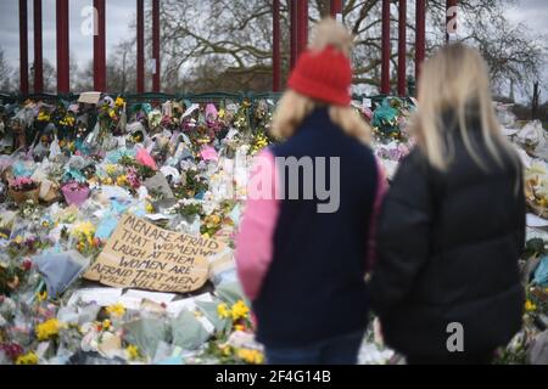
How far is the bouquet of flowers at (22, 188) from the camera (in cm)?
1329.3
